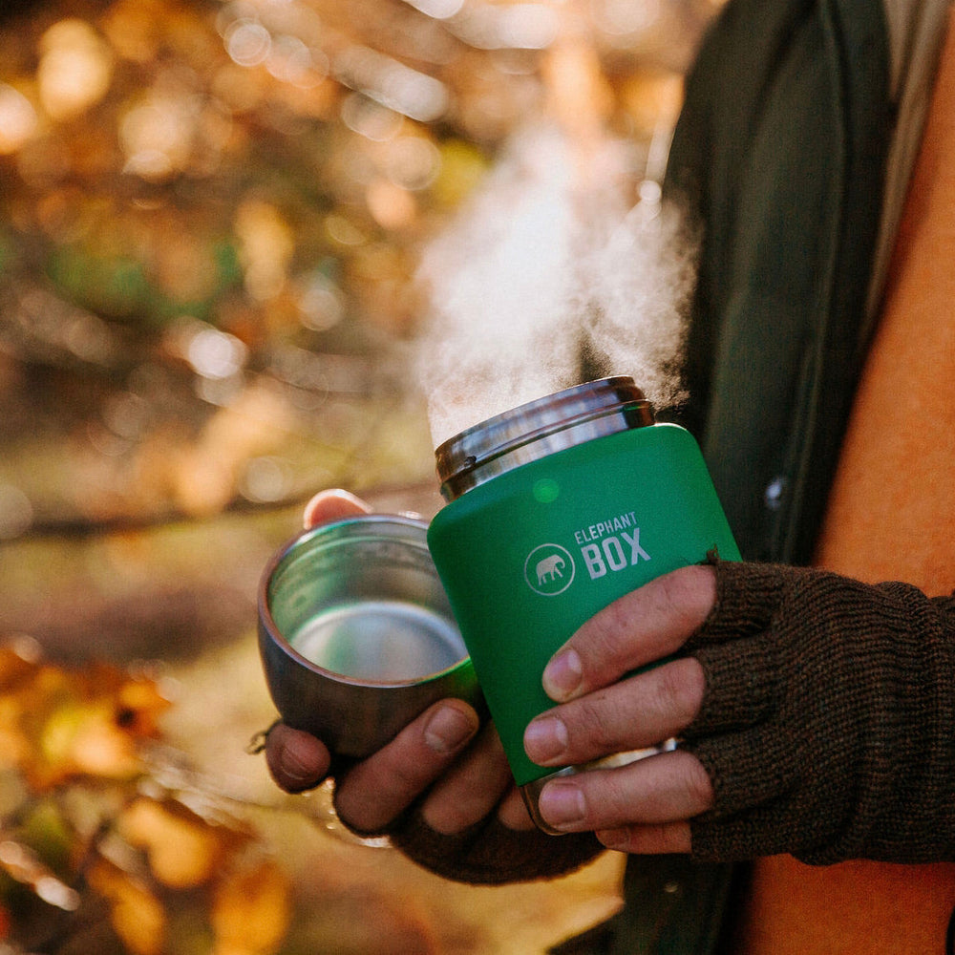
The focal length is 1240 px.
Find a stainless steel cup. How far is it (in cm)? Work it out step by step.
Location: (358, 632)
Opposite edges: (347, 519), (373, 751)
Apparent span = √((373 - 347)² + (751 - 519)²) = 233 px
Actual span ≈ 8.8 cm
Depth = focal length × actual span / apparent span = 1240 × 8.8 / 233 = 46.8 cm
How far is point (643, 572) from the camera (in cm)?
37.0
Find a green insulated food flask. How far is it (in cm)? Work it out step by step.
Location: (562, 533)
Opposite edges: (481, 686), (638, 388)
Apparent span = √((638 - 481)² + (686 - 388)²) = 337 px
Actual span ≈ 10.1 cm
Depth = focal length × actual span / apparent span = 1240 × 10.1 / 337 = 37.2 cm
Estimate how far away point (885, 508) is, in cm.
47.3
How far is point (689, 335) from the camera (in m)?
0.57
